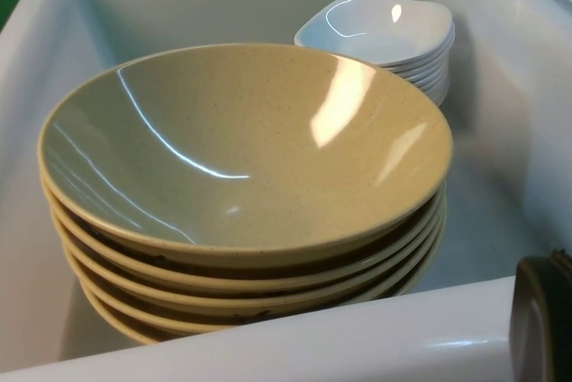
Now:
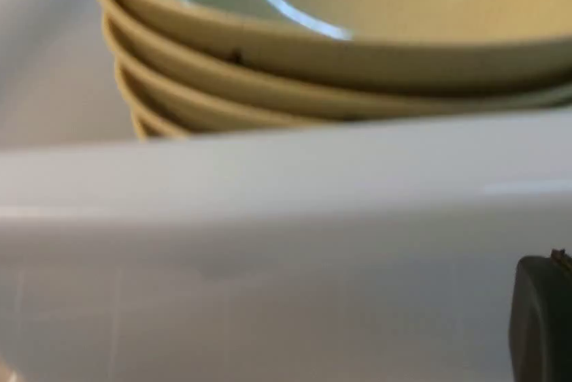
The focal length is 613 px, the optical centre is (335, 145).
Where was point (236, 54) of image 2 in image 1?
[160, 256]
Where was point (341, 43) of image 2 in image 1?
[233, 252]
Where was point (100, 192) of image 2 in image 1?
out of view
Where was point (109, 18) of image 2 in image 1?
[60, 221]
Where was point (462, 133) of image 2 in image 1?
[310, 326]
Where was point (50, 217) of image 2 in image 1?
out of view
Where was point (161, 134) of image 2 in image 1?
[106, 301]
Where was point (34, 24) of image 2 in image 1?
out of view
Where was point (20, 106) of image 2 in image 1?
out of view
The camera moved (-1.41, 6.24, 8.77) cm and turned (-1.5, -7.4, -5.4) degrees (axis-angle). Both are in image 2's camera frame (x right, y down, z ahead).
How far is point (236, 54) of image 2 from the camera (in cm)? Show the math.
Match in image 1: (160, 256)
Lens distortion: small
Corrected for the turn = (160, 256) rotated by (1.5, 7.4, 5.4) degrees = (235, 224)
Disparity in y = 224 - 54 = 170 px
Pixels from centre = 224 - 145 = 79 px
Depth = (focal length · move down - pixels from centre · move ahead) / disparity = (613 · 6.24 - 79 · 8.77) / 170 = (3825.12 - 692.83) / 170 = 3132.29 / 170 = 18.4 cm
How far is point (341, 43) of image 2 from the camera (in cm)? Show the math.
Match in image 1: (233, 252)
Lens distortion: small
Corrected for the turn = (233, 252) rotated by (1.5, 7.4, 5.4) degrees = (305, 228)
Disparity in y = 228 - 43 = 185 px
Pixels from centre = 228 - 145 = 83 px
Depth = (focal length · move down - pixels from centre · move ahead) / disparity = (613 · 6.24 - 83 · 8.77) / 185 = (3825.12 - 727.91) / 185 = 3097.21 / 185 = 16.7 cm
